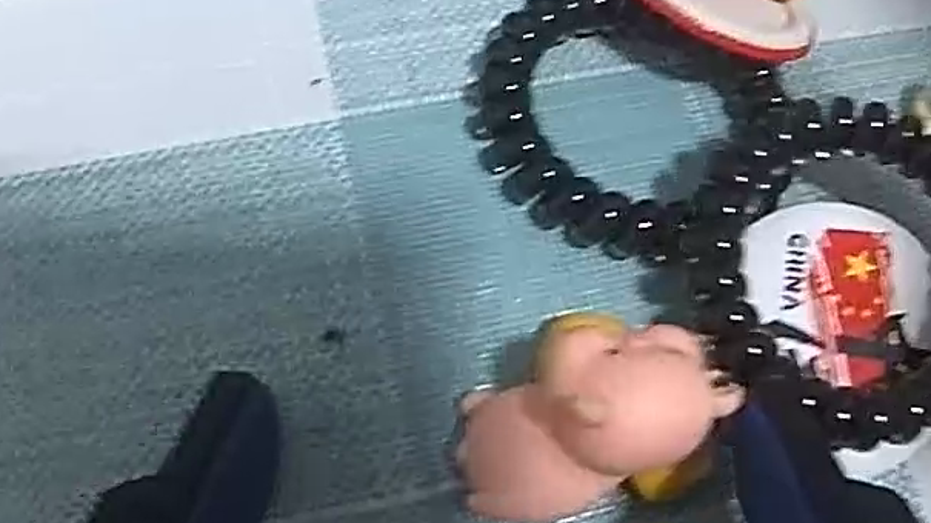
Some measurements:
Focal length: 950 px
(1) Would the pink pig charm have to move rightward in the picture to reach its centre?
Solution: No
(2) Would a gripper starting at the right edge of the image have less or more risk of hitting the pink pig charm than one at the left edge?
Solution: More
